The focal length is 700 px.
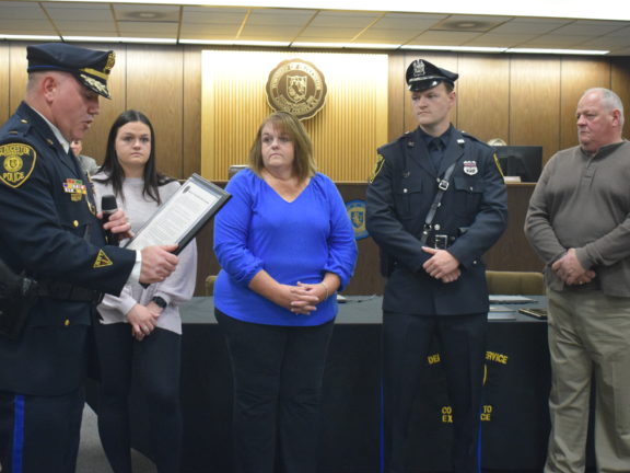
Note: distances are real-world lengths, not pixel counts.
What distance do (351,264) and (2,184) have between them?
5.06ft

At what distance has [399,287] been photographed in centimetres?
287

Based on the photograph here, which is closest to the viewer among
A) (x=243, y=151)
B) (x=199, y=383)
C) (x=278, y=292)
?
(x=278, y=292)

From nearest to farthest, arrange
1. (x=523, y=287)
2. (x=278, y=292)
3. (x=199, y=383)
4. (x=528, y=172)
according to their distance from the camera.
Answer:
(x=278, y=292) → (x=199, y=383) → (x=523, y=287) → (x=528, y=172)

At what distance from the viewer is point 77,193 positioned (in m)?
1.75

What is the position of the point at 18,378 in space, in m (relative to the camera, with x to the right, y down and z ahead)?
(-0.70, 0.33, 1.65)

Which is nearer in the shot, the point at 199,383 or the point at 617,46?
the point at 199,383

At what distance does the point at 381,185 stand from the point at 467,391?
2.97 ft

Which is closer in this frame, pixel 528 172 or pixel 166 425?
pixel 166 425

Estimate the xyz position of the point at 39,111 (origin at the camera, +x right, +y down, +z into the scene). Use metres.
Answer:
(-0.69, -0.31, 1.73)

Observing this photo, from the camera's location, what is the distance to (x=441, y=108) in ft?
9.63

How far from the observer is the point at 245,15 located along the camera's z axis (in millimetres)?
7667

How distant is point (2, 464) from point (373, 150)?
8216mm

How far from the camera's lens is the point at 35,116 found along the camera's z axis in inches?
67.4

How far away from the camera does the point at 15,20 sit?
7.67 meters

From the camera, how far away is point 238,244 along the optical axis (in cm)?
271

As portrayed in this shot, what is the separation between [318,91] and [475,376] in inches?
270

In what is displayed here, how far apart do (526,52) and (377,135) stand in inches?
94.6

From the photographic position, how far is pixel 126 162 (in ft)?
9.16

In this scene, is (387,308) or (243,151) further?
(243,151)

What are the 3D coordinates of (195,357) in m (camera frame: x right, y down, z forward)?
(-0.53, 0.54, 3.11)

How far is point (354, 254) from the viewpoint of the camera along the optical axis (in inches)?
113

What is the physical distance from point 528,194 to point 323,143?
4.04 m
